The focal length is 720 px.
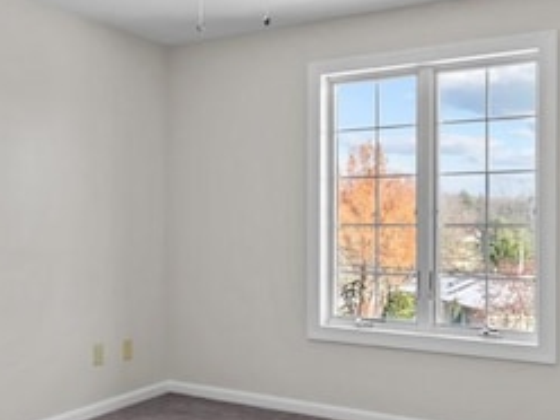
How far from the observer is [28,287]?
3.87m

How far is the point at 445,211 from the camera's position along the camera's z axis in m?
4.20

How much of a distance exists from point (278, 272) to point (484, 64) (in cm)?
169

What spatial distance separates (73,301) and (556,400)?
271 centimetres

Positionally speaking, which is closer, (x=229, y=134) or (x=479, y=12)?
(x=479, y=12)

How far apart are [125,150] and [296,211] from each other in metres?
1.18

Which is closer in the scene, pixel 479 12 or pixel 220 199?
pixel 479 12

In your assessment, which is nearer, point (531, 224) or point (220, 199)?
point (531, 224)

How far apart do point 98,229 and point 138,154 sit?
2.09ft

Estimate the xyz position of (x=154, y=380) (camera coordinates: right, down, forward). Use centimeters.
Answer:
(-88, 118, 484)

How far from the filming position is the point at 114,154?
4.55 m

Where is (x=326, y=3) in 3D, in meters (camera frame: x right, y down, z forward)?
(0.24, -1.14, 4.13)

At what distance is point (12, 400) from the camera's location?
3.72m

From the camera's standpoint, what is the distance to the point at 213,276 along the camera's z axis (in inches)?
190

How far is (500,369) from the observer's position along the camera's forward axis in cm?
392

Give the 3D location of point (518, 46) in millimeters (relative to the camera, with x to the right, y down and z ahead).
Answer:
(1210, -835, 3939)

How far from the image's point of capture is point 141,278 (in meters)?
4.75

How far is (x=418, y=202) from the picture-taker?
4252 mm

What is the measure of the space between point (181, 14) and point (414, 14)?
4.36 ft

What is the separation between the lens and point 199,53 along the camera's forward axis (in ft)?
16.1

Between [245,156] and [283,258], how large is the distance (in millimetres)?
716
